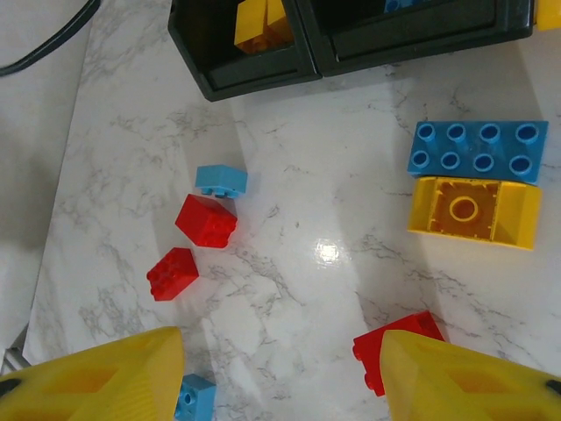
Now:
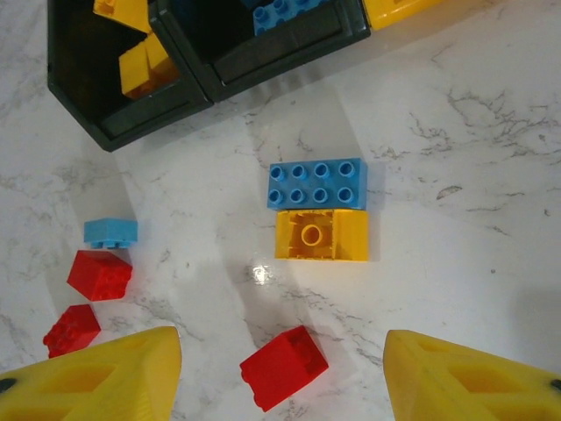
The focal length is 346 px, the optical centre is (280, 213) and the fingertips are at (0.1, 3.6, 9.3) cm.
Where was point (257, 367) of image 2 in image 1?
[372, 346]
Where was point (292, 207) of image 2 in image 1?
[442, 173]
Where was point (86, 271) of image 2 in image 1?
[194, 215]
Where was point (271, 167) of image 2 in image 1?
[419, 124]
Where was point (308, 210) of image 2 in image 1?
[464, 179]
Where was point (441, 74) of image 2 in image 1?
out of view
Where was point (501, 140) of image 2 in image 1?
out of view
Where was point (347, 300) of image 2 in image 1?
[494, 292]
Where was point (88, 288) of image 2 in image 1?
[195, 232]
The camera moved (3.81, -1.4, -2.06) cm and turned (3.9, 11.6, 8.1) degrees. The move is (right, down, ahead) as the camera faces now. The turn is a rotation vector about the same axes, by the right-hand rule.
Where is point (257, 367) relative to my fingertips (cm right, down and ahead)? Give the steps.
Match in image 1: (372, 346)
Lens distortion: small
With the camera's turn undone = (372, 346) rotated by (-3.9, -11.6, -8.1) degrees = (321, 359)
Disparity in x = 321 - 257 = 64 px
Pixels from centre = 321 - 280 = 41 px
Depth = (focal length * move right - pixels from centre * move ahead) / disparity = (346 * 3.81 - 41 * (-2.06)) / 64 = (1318.26 - (-84.46)) / 64 = 1402.72 / 64 = 21.9 cm
Right of the camera = (x - centre x) * depth / focal length = (257 - 280) * 21.9 / 346 = -1.5 cm
Down from the camera = (y - centre y) * depth / focal length = (367 - 213) * 21.9 / 346 = 9.7 cm
Offset = (right, down, depth) - fingertips = (-1.5, 9.7, 21.9) - (0.1, 3.6, 9.3) = (-1.6, 6.1, 12.6) cm
Is that point where the fingertips would close? no
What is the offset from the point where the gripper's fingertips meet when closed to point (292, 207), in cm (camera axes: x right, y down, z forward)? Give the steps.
Match in image 1: (442, 173)
Lens distortion: small
With the camera's turn undone = (442, 173) rotated by (-3.9, -11.6, -8.1) degrees = (357, 183)
Disparity in x = 357 - 292 = 65 px
Pixels from centre = 357 - 280 = 77 px
Depth = (focal length * move right - pixels from centre * move ahead) / disparity = (346 * 3.81 - 77 * (-2.06)) / 65 = (1318.26 - (-158.62)) / 65 = 1476.88 / 65 = 22.7 cm
Right of the camera = (x - centre x) * depth / focal length = (292 - 280) * 22.7 / 346 = 0.8 cm
Down from the camera = (y - centre y) * depth / focal length = (207 - 213) * 22.7 / 346 = -0.4 cm
Offset = (right, down, depth) - fingertips = (0.8, -0.4, 22.7) - (0.1, 3.6, 9.3) = (0.7, -4.0, 13.4) cm
Is that point where the fingertips would close? no
